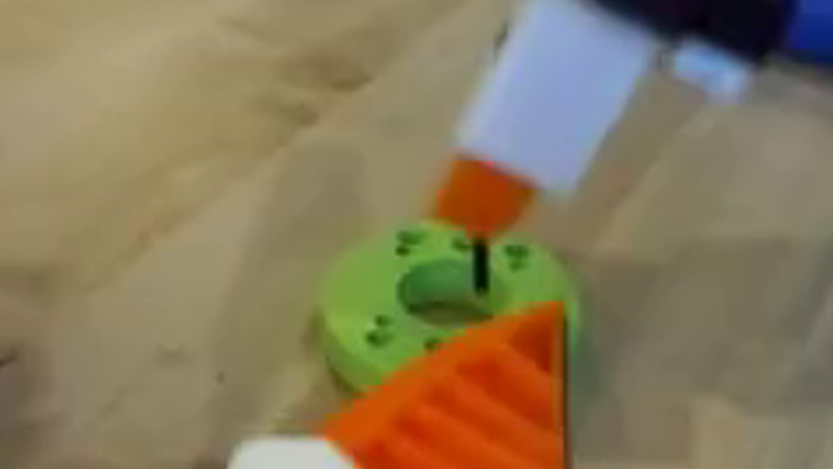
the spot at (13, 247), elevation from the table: 0 mm
